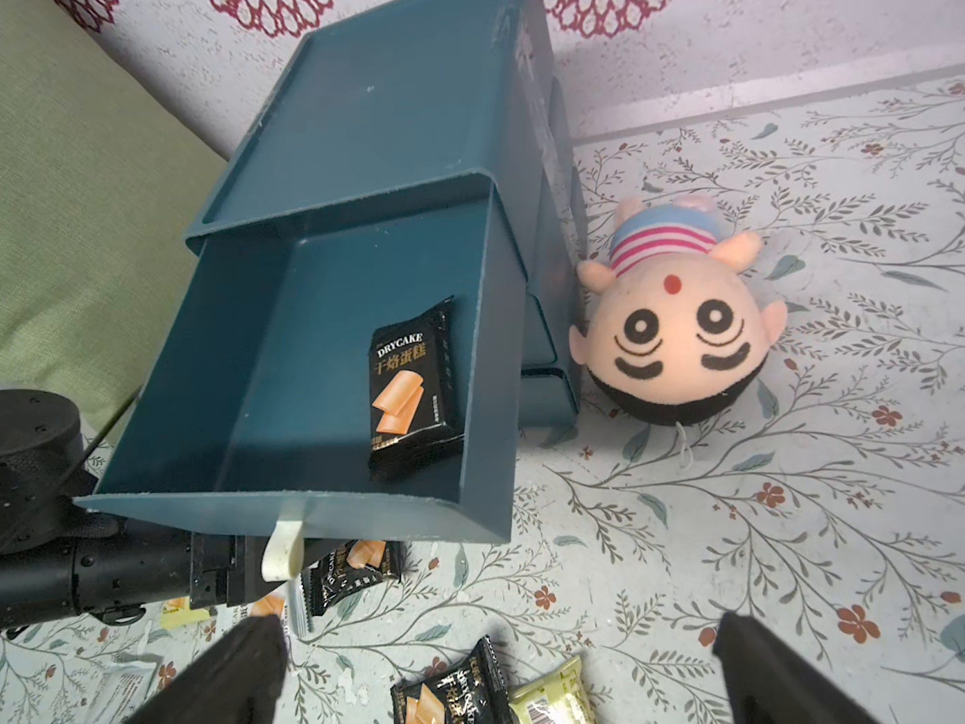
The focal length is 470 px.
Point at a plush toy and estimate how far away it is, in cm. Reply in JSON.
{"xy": [673, 349], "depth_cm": 29.0}
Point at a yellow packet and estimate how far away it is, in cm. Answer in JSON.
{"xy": [553, 708], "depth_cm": 27.9}
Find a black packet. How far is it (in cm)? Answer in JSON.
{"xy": [470, 688], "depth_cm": 29.7}
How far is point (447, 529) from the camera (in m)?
0.187
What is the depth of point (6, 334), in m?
0.460
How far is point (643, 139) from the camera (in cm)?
52.3
